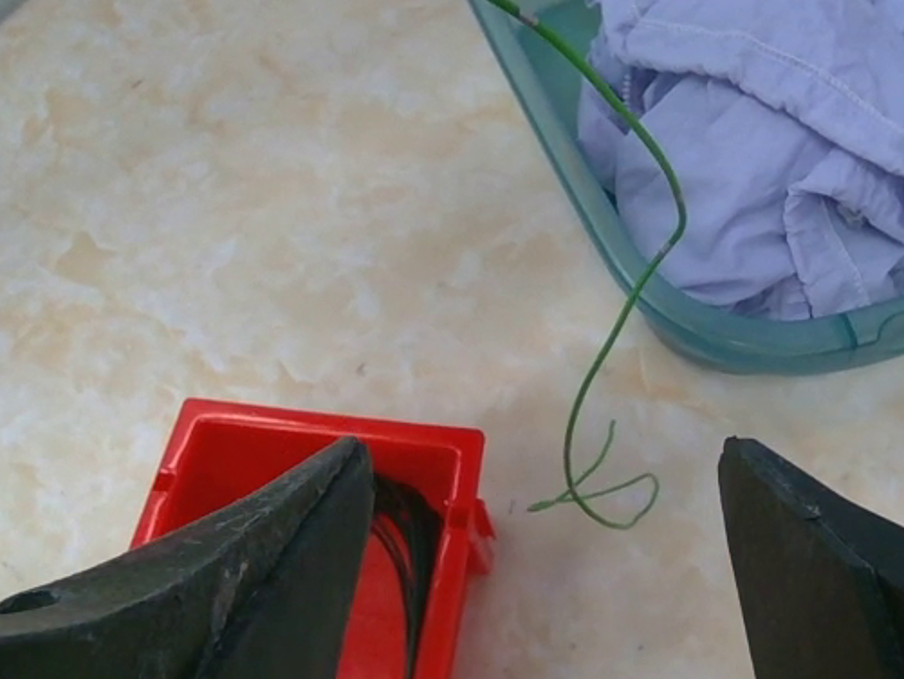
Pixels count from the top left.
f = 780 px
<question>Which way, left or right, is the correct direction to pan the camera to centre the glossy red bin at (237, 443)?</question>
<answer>left</answer>
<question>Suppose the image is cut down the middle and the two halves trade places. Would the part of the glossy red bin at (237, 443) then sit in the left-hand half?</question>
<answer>no</answer>
